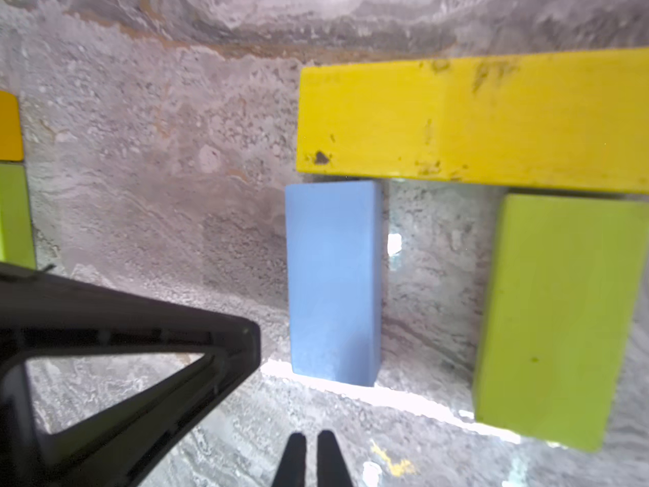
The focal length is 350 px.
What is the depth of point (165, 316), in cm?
8.9
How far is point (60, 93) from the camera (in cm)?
15.9
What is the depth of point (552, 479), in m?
0.11
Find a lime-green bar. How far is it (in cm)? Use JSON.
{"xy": [571, 246], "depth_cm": 8.3}
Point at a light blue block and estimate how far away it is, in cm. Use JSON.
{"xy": [336, 241], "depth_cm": 10.5}
